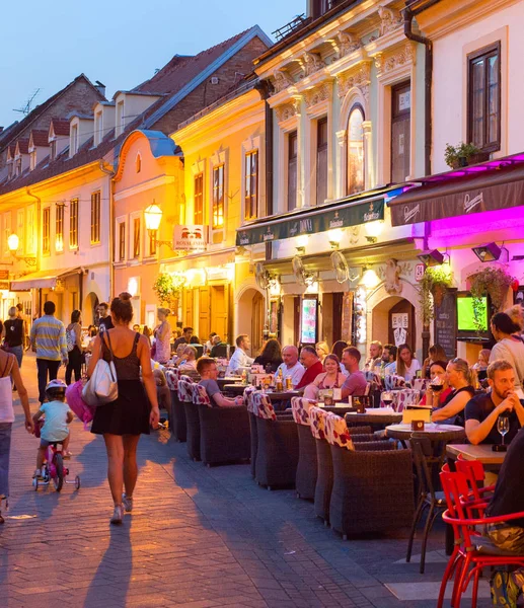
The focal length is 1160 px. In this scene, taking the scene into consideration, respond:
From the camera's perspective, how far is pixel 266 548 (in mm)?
8625

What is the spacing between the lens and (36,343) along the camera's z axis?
1920 centimetres

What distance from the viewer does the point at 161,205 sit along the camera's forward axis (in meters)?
33.6

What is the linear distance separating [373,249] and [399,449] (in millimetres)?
11333

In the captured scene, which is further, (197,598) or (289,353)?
(289,353)

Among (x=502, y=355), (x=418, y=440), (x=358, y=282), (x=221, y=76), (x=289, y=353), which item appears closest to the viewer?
(x=418, y=440)

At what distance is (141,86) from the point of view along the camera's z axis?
45094 millimetres

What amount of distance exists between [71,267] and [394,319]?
25008 millimetres

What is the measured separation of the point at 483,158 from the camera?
16.7 m

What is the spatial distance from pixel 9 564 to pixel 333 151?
51.9 ft

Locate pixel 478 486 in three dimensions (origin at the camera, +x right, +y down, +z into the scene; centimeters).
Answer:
(137, 116, 734)

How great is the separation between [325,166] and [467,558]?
17.9 metres

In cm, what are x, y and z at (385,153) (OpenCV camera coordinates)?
(217, -264, 2036)

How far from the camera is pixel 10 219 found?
52406mm

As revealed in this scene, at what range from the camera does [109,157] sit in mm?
39031

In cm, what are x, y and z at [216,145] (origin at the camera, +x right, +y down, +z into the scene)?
(-118, -409, 2988)

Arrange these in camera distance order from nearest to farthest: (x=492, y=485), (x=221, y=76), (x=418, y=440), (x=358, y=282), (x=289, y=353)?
(x=492, y=485) < (x=418, y=440) < (x=289, y=353) < (x=358, y=282) < (x=221, y=76)

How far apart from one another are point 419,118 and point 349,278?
4.01 meters

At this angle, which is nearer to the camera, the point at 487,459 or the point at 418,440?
the point at 487,459

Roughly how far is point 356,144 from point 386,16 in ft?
8.79

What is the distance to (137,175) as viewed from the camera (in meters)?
35.9

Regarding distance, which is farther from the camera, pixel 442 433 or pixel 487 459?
pixel 442 433

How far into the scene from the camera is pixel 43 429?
434 inches
